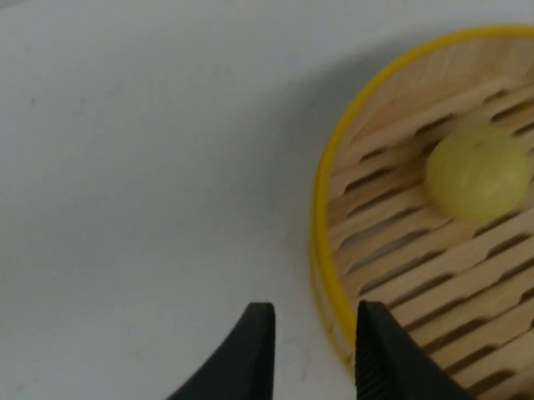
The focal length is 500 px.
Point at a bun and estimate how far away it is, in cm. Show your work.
Location: (478, 173)
Opposite edges: (448, 216), (509, 132)
Size in pixels = √((509 - 448)² + (216 - 132)²) = 104 px
True size ≈ 5.8 cm
Distance = focal length · true size / size in pixels = 500 · 5.8 / 104 = 27.9 cm
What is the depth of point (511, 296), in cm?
27.7
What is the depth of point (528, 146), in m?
0.318
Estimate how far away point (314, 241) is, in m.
0.257
